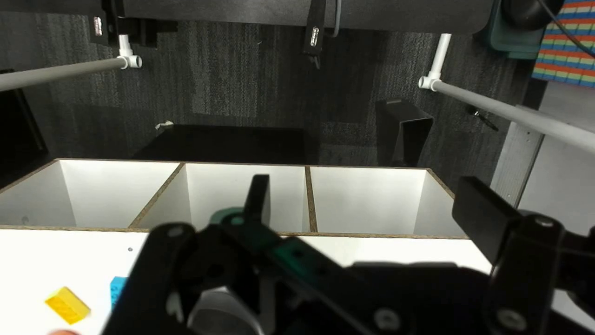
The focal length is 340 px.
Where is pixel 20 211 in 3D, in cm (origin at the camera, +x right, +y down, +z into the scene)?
(-58.9, 8.9, 72.3)

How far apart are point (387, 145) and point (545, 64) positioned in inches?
23.95

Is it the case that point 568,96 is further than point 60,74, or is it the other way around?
point 568,96

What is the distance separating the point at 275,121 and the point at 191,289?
133.5 cm

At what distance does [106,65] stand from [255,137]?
0.55m

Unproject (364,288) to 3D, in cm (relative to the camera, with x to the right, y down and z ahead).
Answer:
(1.4, 2.6, 7.5)

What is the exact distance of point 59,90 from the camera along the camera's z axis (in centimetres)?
137.9

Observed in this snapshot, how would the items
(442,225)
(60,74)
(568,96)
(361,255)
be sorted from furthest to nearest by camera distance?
(568,96) → (60,74) → (442,225) → (361,255)

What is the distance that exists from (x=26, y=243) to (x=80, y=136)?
1034 millimetres

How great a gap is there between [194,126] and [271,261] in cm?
142.3

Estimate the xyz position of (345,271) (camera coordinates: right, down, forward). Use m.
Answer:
(0.011, 0.025, 0.084)

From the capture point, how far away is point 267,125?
4.698 ft

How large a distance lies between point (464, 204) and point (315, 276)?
0.10 meters

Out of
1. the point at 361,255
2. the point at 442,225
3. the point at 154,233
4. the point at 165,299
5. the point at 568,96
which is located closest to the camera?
the point at 165,299

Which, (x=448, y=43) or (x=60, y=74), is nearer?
(x=60, y=74)

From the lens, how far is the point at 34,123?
4.672 feet

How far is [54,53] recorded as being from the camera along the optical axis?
135.9cm

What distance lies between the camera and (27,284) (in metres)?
0.59

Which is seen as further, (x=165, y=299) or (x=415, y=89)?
(x=415, y=89)

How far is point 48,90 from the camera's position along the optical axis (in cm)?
137.8

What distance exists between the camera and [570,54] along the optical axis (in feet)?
3.67

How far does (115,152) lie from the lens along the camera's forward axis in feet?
4.82

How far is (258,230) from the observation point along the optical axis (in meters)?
0.11
